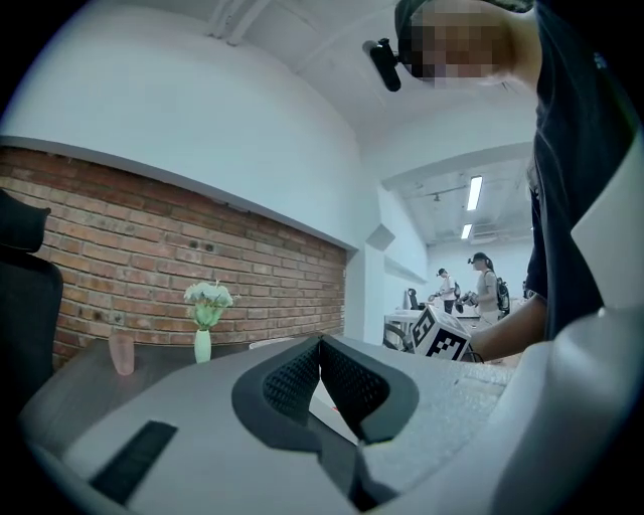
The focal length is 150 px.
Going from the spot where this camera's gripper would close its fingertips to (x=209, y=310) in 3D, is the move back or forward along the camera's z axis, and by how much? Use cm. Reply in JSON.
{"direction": "forward", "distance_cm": 33.5}

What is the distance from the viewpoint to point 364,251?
1.284 meters

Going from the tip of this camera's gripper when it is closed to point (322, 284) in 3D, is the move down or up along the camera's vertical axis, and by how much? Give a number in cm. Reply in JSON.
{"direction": "down", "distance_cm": 14.3}

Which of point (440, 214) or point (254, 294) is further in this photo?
point (440, 214)

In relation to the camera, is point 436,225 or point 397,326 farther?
point 436,225

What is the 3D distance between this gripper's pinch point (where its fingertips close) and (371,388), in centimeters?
5.6

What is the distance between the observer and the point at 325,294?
3.765 ft

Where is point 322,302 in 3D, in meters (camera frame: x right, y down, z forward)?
(0.014, 0.331, 1.113)

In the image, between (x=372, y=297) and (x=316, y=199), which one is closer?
(x=316, y=199)

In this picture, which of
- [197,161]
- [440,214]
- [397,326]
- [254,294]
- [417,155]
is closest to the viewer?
[197,161]

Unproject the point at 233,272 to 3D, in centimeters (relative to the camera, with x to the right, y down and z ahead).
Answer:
(-42.7, 6.9, 69.0)

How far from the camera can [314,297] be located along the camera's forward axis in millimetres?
1063

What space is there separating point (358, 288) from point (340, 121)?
192.2cm

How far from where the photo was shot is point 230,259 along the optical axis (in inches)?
26.95

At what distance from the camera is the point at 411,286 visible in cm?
341.2

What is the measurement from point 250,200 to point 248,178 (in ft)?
0.381

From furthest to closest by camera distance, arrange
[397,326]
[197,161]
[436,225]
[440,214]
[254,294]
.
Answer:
[436,225] → [440,214] → [397,326] → [254,294] → [197,161]

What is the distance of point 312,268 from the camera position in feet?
3.543

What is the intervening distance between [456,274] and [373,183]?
4.754 metres

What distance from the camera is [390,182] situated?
55.57 inches

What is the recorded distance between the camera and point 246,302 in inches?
28.17

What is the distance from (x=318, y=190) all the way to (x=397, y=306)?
2.468 meters

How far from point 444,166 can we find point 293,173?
134.3cm

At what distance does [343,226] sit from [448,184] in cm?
289.2

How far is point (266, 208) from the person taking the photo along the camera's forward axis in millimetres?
711

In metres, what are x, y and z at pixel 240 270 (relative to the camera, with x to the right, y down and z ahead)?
(-0.403, 0.060, 0.718)

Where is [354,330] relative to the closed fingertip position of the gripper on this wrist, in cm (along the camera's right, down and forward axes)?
(28.0, 56.0, 109.2)
